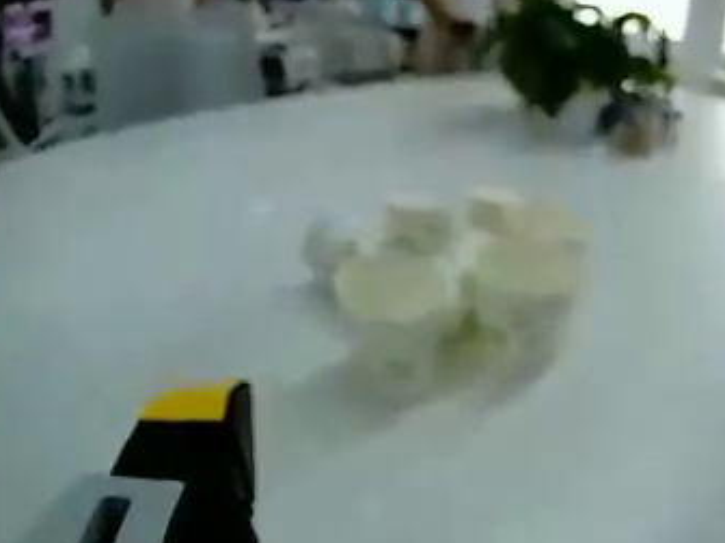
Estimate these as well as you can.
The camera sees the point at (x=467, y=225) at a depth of 38.5cm.
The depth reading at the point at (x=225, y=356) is 35.4cm.
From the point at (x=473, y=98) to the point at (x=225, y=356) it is 102.3cm.
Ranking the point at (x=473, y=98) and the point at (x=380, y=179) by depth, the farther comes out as the point at (x=473, y=98).
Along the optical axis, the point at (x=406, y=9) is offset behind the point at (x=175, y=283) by 424.7cm.
